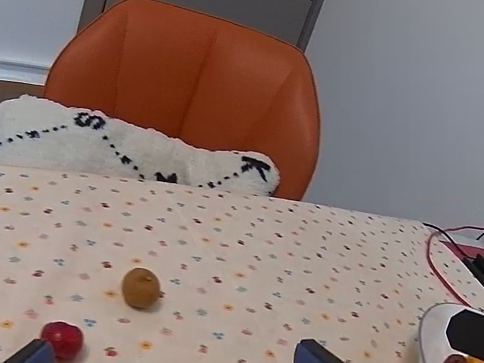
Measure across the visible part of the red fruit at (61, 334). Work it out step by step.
Real size: about 2.4 cm
Opposite edges: (53, 321), (76, 358)
Apparent size = sqrt((76 - 53)^2 + (358 - 321)^2) = 44 px
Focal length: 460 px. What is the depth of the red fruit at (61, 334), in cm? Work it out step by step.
Depth = focal length * real size / apparent size = 460 * 2.4 / 44 = 25.1 cm
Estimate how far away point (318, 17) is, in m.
1.60
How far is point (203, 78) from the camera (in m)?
0.78
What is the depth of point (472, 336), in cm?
17.0
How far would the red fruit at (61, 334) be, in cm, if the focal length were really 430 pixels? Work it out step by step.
Depth = focal length * real size / apparent size = 430 * 2.4 / 44 = 23.5 cm
